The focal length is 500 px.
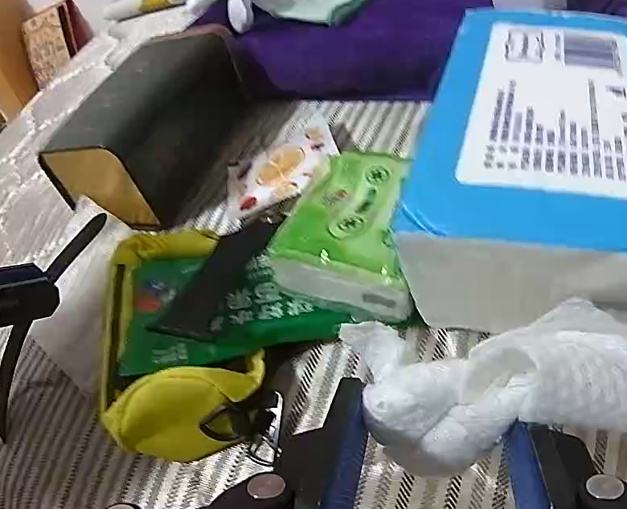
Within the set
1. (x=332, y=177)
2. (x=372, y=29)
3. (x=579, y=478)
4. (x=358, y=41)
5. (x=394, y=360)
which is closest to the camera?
(x=579, y=478)

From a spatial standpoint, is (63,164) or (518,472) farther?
(63,164)

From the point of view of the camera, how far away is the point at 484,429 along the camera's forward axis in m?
0.10

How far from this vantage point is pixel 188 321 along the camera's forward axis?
180 mm

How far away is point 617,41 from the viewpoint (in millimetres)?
175

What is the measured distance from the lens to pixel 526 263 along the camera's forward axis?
0.13m

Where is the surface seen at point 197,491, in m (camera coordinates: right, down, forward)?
(-0.049, 0.089, 0.173)

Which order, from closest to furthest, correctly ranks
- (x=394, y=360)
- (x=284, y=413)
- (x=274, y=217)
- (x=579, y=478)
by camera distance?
1. (x=579, y=478)
2. (x=394, y=360)
3. (x=284, y=413)
4. (x=274, y=217)

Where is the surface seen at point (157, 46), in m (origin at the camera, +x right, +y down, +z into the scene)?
(-0.109, -0.133, 0.295)

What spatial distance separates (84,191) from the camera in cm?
27.2

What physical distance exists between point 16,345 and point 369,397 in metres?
0.20

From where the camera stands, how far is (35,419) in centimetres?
22.0

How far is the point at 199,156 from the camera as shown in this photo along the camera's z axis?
11.25 inches

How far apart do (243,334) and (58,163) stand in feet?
0.54

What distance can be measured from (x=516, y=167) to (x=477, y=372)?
0.233 feet

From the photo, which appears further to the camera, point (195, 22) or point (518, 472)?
point (195, 22)

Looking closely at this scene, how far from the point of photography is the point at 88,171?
0.828ft

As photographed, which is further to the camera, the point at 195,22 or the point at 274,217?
the point at 195,22

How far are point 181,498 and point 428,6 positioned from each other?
367mm

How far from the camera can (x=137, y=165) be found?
0.800 feet

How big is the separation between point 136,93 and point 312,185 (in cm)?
12.4

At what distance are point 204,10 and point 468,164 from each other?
1.125ft

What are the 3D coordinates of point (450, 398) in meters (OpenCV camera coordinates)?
(0.030, 0.033, 0.104)
